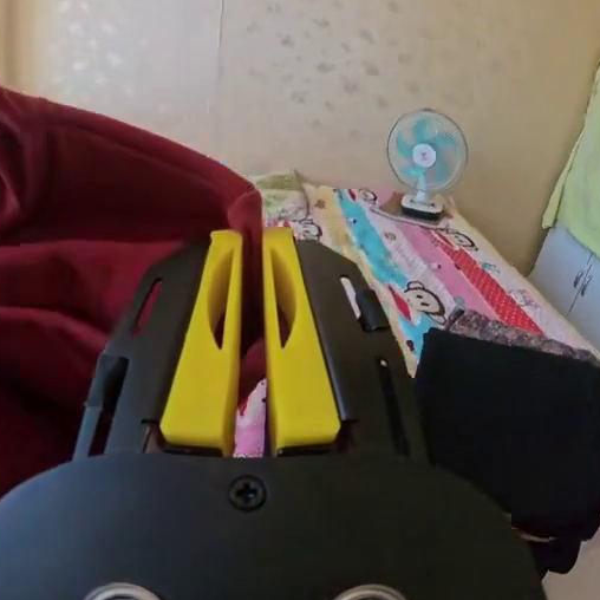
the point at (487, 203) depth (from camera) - 8.7ft
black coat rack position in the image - no black coat rack in view
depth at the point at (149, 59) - 6.2ft
